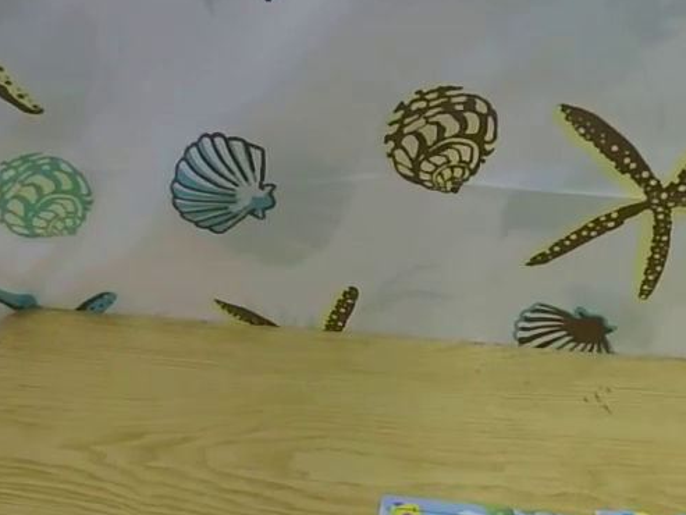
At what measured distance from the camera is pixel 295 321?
2.358 ft

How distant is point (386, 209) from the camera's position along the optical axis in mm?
613

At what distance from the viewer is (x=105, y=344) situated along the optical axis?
2.310 feet

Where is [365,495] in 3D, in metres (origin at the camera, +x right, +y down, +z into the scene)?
(0.018, 0.203, 0.548)

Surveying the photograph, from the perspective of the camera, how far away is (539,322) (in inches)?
26.45

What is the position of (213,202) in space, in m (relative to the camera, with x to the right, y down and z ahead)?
(-0.104, -0.048, 0.607)

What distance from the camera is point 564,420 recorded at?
0.617 m

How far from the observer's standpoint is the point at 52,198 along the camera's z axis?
0.651m

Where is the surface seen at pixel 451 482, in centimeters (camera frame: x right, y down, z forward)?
(8.5, 19.5, 55.8)

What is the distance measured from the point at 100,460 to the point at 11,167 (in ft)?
0.891

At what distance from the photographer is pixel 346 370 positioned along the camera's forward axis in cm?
67.1

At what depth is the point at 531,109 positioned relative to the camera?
0.540 metres

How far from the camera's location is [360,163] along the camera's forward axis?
58.4 centimetres
